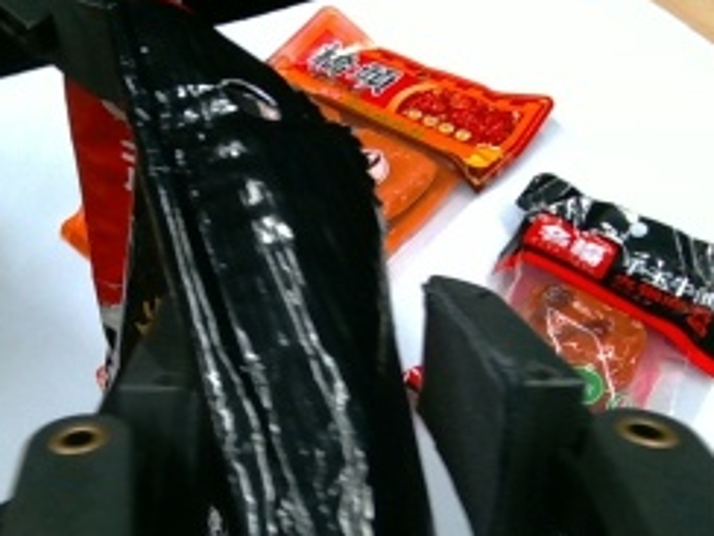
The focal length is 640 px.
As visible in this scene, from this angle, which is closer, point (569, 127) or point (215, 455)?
point (215, 455)

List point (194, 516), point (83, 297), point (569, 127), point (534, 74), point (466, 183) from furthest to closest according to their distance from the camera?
point (534, 74)
point (569, 127)
point (466, 183)
point (83, 297)
point (194, 516)

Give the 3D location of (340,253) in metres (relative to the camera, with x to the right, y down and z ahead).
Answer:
(-0.002, -0.002, 0.082)

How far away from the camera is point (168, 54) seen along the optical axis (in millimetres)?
88

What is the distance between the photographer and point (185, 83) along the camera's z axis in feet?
0.28

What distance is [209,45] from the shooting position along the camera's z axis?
3.60 inches

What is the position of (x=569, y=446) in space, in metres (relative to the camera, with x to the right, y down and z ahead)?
(0.024, 0.021, 0.077)

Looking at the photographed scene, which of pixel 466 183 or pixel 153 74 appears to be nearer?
pixel 153 74

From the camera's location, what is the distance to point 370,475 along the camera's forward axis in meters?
0.07

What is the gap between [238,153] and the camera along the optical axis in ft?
0.27

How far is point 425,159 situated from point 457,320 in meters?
0.29

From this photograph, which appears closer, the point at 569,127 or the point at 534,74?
the point at 569,127

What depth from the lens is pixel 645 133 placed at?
416mm

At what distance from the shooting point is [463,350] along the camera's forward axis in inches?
3.46

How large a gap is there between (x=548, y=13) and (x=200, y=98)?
0.48 m

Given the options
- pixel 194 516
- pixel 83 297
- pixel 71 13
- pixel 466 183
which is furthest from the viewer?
pixel 466 183

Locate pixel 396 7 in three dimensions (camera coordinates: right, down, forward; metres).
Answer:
(0.029, -0.203, 0.510)

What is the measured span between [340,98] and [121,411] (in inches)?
14.60

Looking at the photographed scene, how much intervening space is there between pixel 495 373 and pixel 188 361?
0.120ft

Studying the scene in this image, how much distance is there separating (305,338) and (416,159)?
1.019 ft

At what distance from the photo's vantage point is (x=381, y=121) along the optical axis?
0.40 m

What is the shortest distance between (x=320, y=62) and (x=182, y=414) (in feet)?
1.37

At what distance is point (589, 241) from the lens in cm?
34.5
